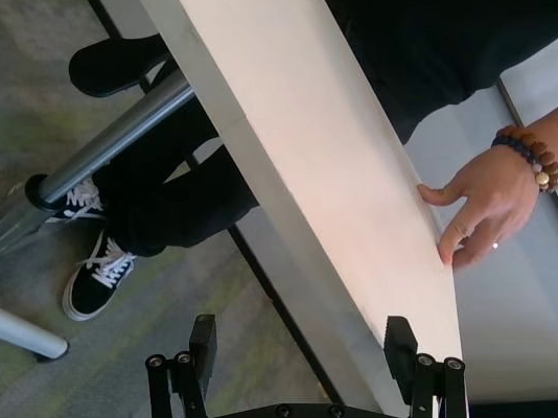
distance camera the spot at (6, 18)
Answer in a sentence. The range from the camera to the spot at (6, 18) is 110.5 centimetres.
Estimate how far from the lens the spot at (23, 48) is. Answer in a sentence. The scene depth at the spot at (23, 48) is 111.2 centimetres.
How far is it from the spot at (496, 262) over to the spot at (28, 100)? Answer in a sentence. The straight-line distance between the spot at (496, 262) and the spot at (28, 100) is 142.9 centimetres.
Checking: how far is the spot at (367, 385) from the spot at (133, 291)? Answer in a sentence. distance from the spot at (367, 385) to the spot at (133, 291) is roughly 98.8 centimetres
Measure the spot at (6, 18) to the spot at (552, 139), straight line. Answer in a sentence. The distance from the spot at (6, 18) to the spot at (552, 139) is 130.6 centimetres.
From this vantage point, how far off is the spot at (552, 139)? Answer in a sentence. The spot at (552, 139) appears at a camera distance of 42.1 centimetres.
